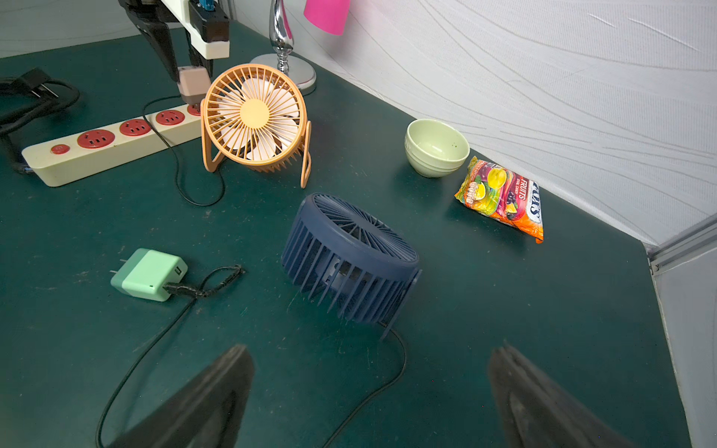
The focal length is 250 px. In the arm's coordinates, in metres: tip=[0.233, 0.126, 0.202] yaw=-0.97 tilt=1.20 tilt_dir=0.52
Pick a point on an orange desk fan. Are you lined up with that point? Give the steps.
Orange desk fan: pixel (255, 123)
Spot straight below the gripper: (328, 422)
Offset right in the image ≈ -0.142 m
Offset up in the image ≈ 0.302 m
Image right, in the arm's axes = (cos(yaw), sin(yaw)) = (cos(-0.97), sin(-0.97)) = (0.565, -0.825)
Image up, in the arm's axes = (-sin(yaw), cos(yaw)) = (0.825, 0.565)
Move = offset right × image right + offset up × image up = -0.142 × (0.565, -0.825) + 0.302 × (0.825, 0.565) = (0.169, 0.288) m
Goal = tip + move = (0.233, 0.126) + (0.169, 0.288) = (0.402, 0.414) m
Length of the move = √(0.169² + 0.288²) = 0.334 m
Lined up (within 0.02 m)? 0.334 ≥ 0.02, so no
